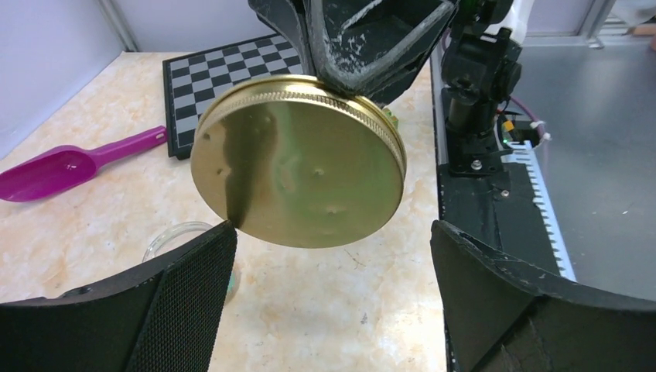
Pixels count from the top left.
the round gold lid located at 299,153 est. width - 0.071m.
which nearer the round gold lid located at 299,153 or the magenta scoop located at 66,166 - The round gold lid.
